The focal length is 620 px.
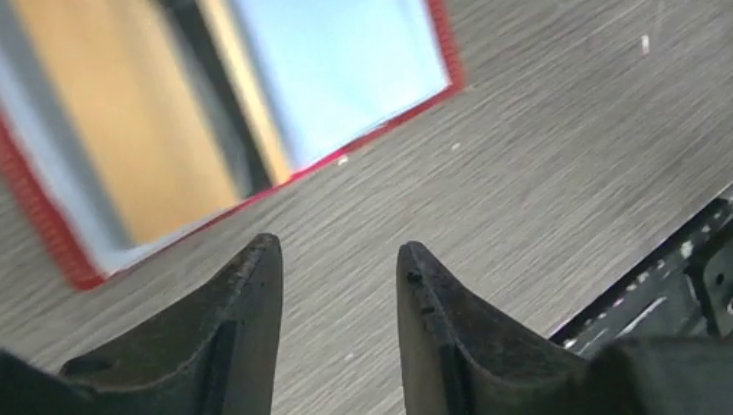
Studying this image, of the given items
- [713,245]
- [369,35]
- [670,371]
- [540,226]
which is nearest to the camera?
[670,371]

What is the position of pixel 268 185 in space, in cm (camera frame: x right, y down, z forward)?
(-3.2, -0.7, 20.2)

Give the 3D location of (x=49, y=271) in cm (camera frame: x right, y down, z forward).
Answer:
(-9.9, 2.0, 19.2)

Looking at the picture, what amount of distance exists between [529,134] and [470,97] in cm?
3.5

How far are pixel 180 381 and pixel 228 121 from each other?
5.47 inches

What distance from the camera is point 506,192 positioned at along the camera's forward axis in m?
0.266

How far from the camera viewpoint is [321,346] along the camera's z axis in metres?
0.241

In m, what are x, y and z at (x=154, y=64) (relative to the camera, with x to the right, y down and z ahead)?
(-0.063, -0.043, 0.181)

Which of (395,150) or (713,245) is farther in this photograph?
(713,245)

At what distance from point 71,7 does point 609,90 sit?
22.3 centimetres

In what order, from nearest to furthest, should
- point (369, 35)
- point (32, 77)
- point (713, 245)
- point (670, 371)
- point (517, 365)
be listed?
point (670, 371) < point (517, 365) < point (32, 77) < point (369, 35) < point (713, 245)

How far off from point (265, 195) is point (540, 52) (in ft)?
0.441

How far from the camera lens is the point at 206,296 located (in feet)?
0.347

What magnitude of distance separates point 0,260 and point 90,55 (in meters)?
0.068

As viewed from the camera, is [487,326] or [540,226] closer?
[487,326]

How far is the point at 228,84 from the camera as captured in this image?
7.52 inches

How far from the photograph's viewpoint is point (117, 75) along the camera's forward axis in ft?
0.583

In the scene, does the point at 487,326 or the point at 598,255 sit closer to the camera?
the point at 487,326

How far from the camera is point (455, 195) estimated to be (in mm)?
255

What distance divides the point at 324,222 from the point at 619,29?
0.161m

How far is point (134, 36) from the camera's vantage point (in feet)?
0.579

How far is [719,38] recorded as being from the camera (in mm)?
306

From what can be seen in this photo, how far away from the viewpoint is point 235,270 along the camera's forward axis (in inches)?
4.79
